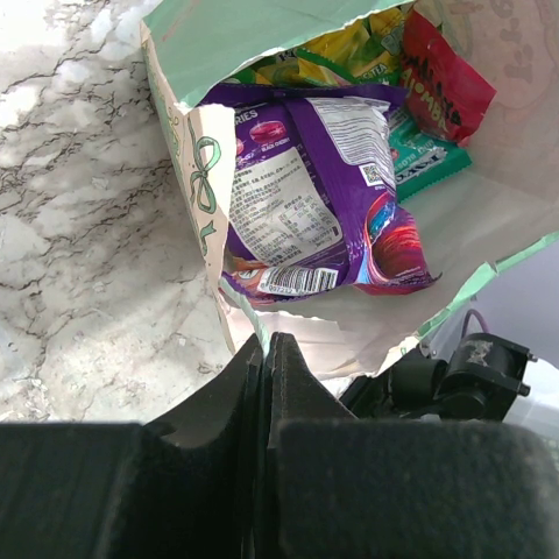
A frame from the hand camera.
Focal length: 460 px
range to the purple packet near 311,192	8.5 in.
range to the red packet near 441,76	10.3 in.
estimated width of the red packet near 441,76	1.6 in.
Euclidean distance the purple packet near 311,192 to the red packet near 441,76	4.6 in.
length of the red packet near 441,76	2.6 in.
